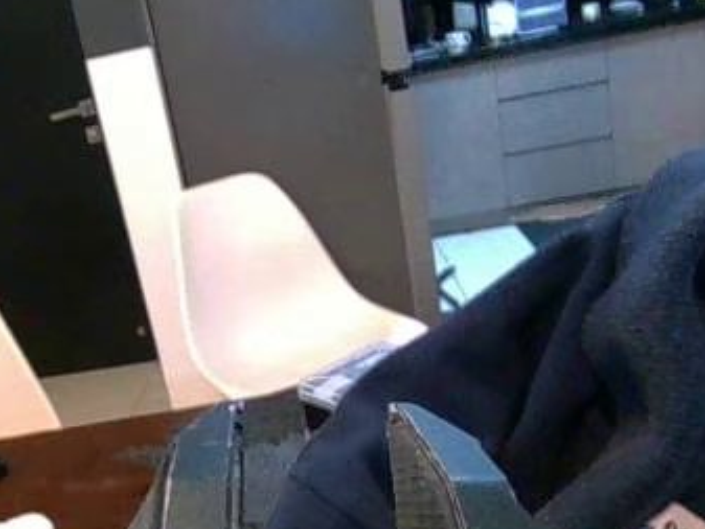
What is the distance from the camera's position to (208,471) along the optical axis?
88 millimetres

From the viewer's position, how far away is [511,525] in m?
0.08

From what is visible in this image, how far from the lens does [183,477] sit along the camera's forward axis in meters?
0.09

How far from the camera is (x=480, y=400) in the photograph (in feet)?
0.58

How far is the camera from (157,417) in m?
0.68

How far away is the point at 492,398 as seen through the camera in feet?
0.59

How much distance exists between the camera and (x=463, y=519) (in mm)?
83

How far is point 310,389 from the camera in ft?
1.70

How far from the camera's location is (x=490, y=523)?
3.27 inches
